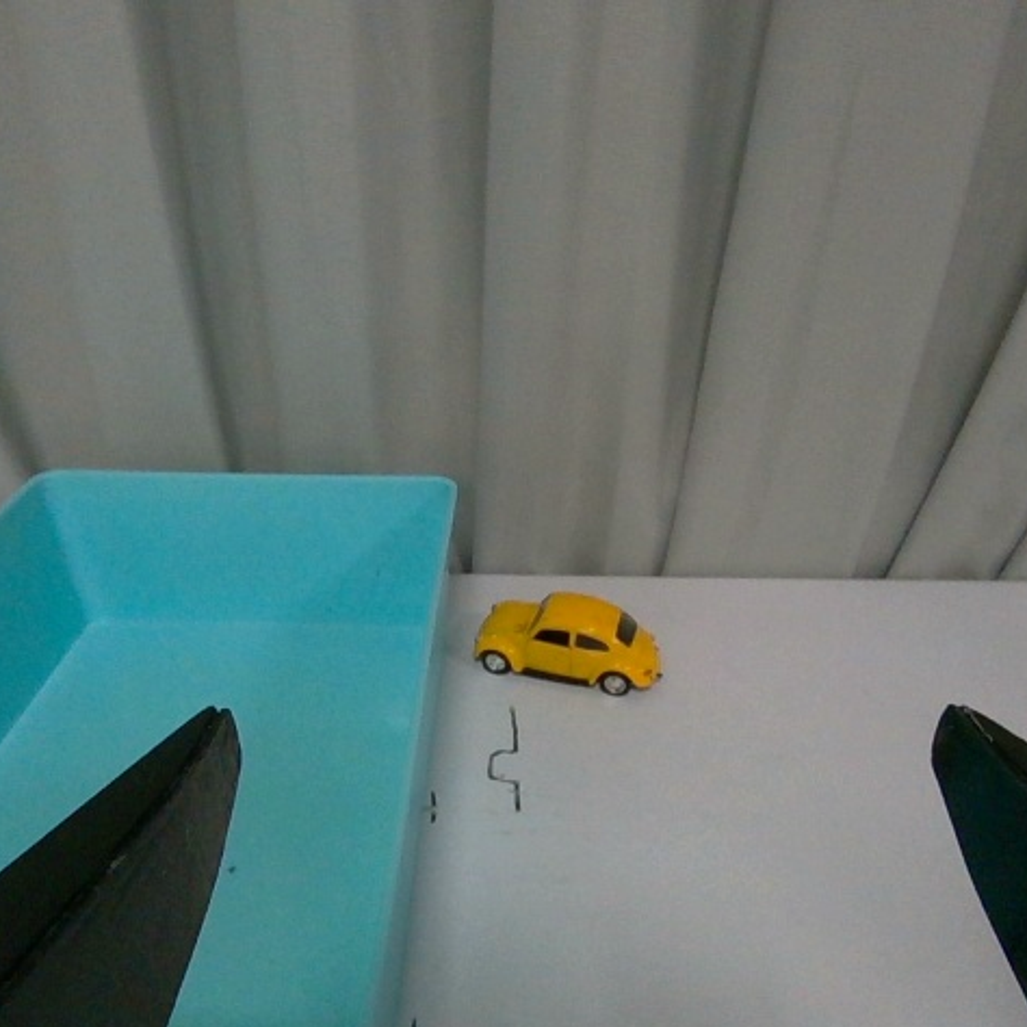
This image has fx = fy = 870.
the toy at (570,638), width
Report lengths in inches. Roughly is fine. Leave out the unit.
2

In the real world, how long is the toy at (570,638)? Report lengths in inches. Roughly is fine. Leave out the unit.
4

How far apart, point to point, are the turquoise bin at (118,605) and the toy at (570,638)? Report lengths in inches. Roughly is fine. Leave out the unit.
11

